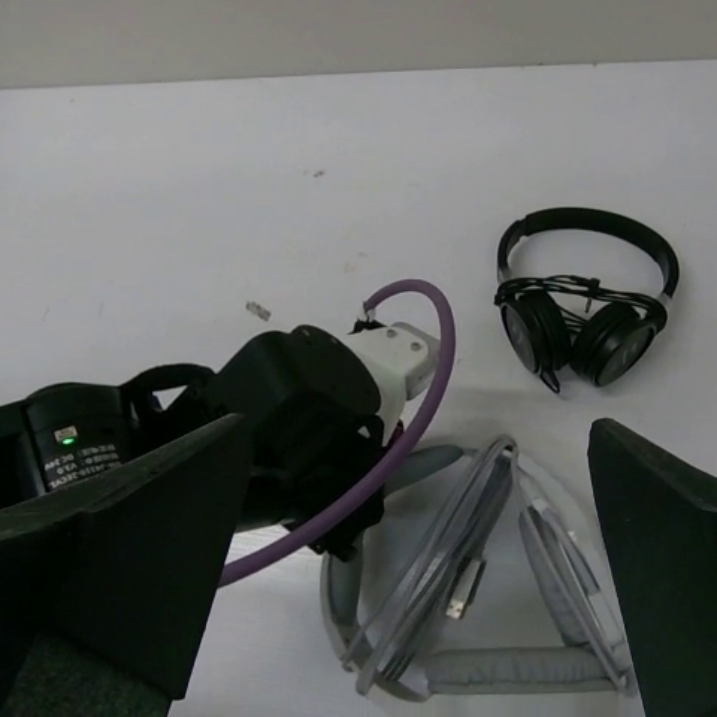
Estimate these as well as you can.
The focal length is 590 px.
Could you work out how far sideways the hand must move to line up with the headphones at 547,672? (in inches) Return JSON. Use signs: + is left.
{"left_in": -2.8}
